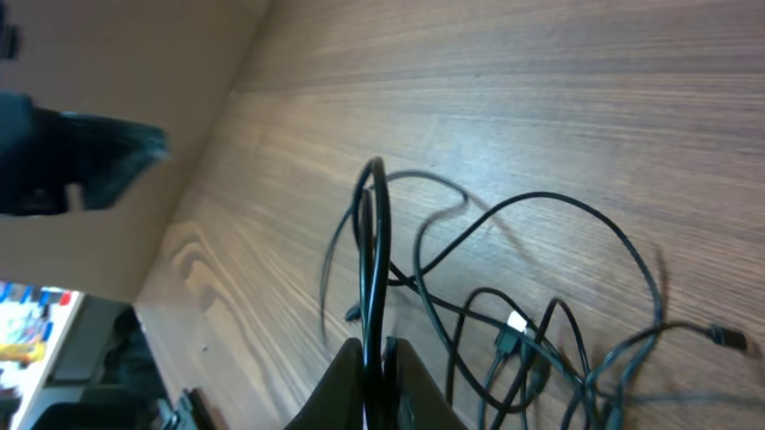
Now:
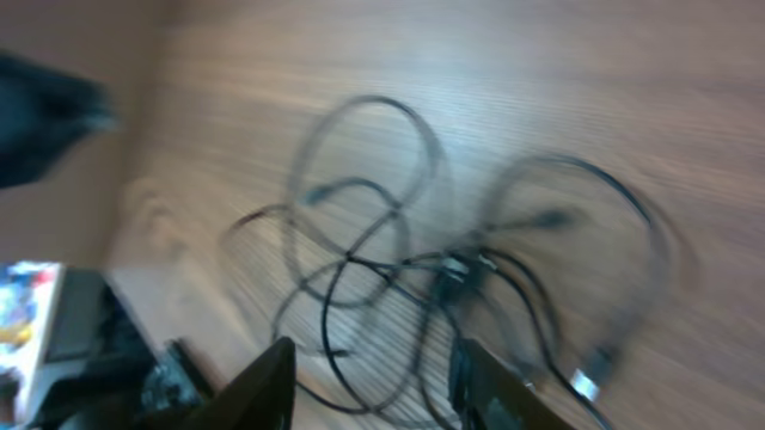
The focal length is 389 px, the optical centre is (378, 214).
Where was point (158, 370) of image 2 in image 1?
[167, 418]
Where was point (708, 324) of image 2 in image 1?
out of view
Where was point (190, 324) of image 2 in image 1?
[208, 375]
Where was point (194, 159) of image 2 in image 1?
[239, 213]
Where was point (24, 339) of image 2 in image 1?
[32, 359]
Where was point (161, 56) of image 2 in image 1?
[223, 114]
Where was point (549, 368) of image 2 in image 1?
out of view
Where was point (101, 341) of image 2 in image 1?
[103, 369]
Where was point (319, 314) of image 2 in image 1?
hidden
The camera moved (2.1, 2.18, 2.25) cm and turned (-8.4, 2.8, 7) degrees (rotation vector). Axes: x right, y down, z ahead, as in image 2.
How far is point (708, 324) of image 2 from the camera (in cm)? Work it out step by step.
In image 1: out of view, so can't triangulate
Estimated depth ≈ 18.6 cm
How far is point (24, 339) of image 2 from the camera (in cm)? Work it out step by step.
In image 1: (32, 359)
Lens distortion: small
With the camera's turn undone = (32, 359) rotated by (8.4, -2.8, -7) degrees = (33, 343)
Disparity in x = 33 - 24 = 9 px, too small to triangulate
Estimated depth ≈ 165.2 cm
